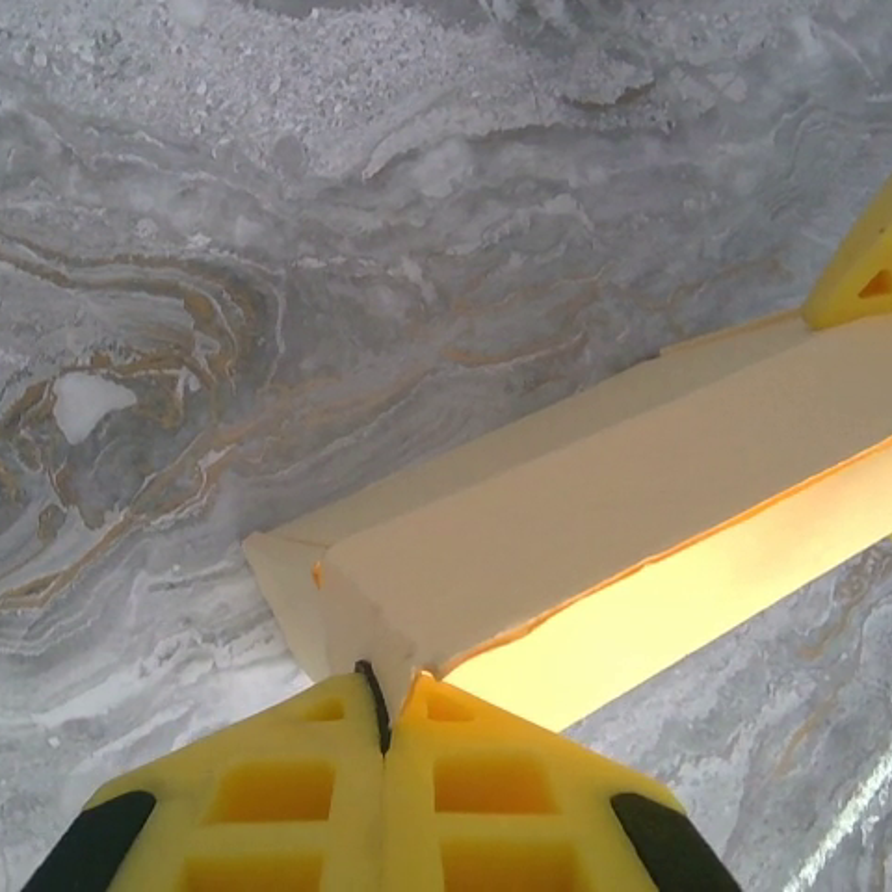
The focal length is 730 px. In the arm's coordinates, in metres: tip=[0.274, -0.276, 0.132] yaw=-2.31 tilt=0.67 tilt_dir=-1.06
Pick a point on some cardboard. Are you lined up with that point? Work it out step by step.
Cardboard: at (550, 562)
Spot straight below the gripper: (282, 644)
Gap right in the image ≈ 0.020 m
Gap up in the image ≈ 0.020 m
Image right, in the arm's axes = (cos(yaw), sin(yaw)) = (cos(-2.31), sin(-2.31)) = (-0.674, -0.739)
Image up, in the arm's axes = (-sin(yaw), cos(yaw)) = (0.739, -0.674)
Move = gap right × image right + gap up × image up = 0.020 × (-0.674, -0.739) + 0.020 × (0.739, -0.674) = (0.001, -0.028) m
Goal = tip + move = (0.274, -0.276) + (0.001, -0.028) = (0.275, -0.304) m
Distance to move = √(0.001² + (-0.028)²) = 0.028 m
Lined up (within 0.02 m)? 0.028 ≥ 0.02, so no
